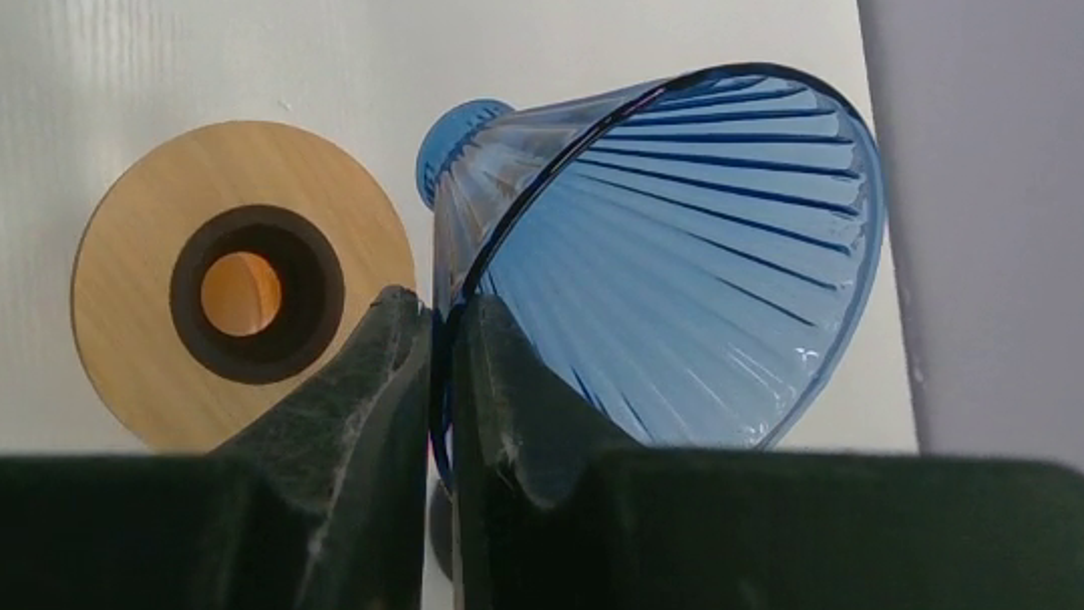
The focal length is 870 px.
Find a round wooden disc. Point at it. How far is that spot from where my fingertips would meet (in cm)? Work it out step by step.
Where the fingertips would meet: at (441, 308), depth: about 14.9 cm
Round wooden disc: at (240, 164), depth: about 29.7 cm
Forward = object depth - fingertip depth = 29.7 - 14.9 = 14.8 cm
Right of the fingertips: about -7.1 cm
Down from the fingertips: about -3.1 cm
Distance = sqrt(forward^2 + right^2 + down^2) = sqrt(14.8^2 + (-7.1)^2 + (-3.1)^2) = 16.7 cm
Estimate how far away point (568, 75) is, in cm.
55.6
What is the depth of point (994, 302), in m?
0.64
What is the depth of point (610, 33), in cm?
57.8
